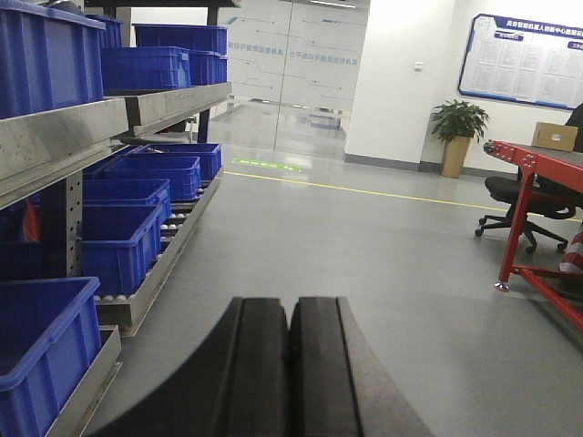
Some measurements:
Give the depth of pixel [165, 204] relative to the camera.
Answer:
1.85 m
Report the point-to-point distance between the brown cardboard box located at [554, 136] and pixel [519, 199].
Answer:
0.56 m
Distance from pixel [165, 204] to pixel [219, 214]?
Answer:
1.20 m
Length of the straight line joining pixel [474, 256] and pixel [112, 237]?
Answer:
2.29 m
Ranking pixel [519, 199] and pixel [219, 214] by distance from the camera, which comes out farther?
Answer:
Pixel [219, 214]
